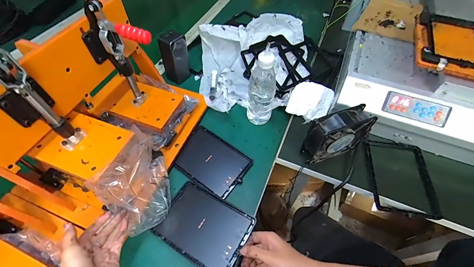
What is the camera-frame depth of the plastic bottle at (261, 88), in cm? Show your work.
Opposite edges: (267, 44), (263, 124)
Physical size across the view ≈ 18.1 cm
Apparent size = √((267 - 263)² + (124 - 44)²) = 80 px
Focal length ≈ 230 px
Depth = focal length × physical size / apparent size = 230 × 18.1 / 80 = 52.0 cm
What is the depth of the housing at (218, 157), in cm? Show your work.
Opposite edges: (184, 144), (242, 182)
Physical size across the view ≈ 15.4 cm
Apparent size = √((242 - 184)² + (182 - 144)²) = 69 px
Depth = focal length × physical size / apparent size = 230 × 15.4 / 69 = 51.3 cm
